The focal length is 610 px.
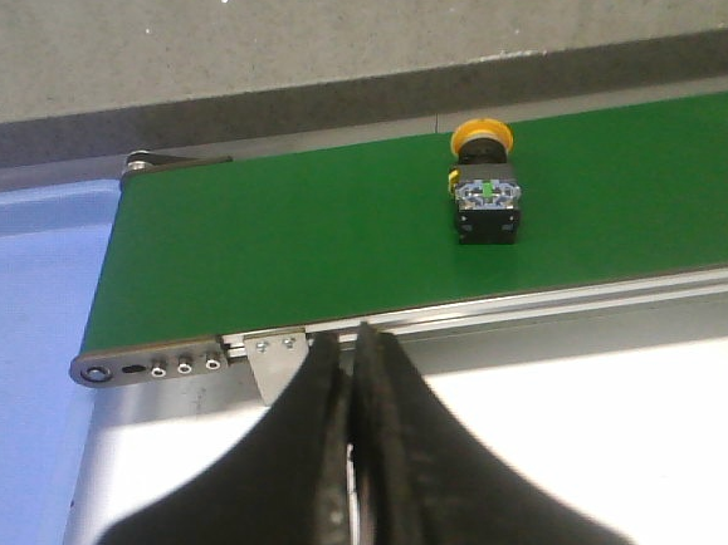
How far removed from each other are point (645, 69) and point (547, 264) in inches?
8.63

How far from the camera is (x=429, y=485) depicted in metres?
0.070

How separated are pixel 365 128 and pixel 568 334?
212 mm

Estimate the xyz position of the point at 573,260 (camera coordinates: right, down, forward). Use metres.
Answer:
(0.116, -0.007, 0.342)

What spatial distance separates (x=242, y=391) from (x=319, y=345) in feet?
0.944

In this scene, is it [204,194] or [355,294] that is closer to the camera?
[355,294]

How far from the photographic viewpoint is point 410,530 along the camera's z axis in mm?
67

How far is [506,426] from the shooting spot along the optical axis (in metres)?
0.360

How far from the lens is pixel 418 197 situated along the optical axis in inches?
15.20

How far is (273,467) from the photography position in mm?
73

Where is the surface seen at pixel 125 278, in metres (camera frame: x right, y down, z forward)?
(-0.140, 0.003, 0.363)

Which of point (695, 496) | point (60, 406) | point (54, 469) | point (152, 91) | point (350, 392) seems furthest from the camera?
point (152, 91)

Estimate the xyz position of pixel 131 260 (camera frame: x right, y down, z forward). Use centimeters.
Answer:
(-14.0, -0.7, 37.2)

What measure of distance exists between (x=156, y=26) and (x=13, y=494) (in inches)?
14.83

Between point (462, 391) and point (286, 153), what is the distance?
198 millimetres

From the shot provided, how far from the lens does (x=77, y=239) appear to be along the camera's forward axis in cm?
48.6

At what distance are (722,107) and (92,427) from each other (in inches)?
17.93

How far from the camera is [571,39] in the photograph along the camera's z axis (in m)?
0.449

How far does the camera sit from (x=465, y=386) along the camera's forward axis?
37.9 cm

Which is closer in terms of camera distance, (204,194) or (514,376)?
(514,376)

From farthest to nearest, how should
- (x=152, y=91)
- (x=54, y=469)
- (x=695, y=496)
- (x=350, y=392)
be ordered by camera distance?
(x=152, y=91), (x=54, y=469), (x=695, y=496), (x=350, y=392)

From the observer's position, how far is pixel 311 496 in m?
0.067

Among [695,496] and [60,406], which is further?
[60,406]
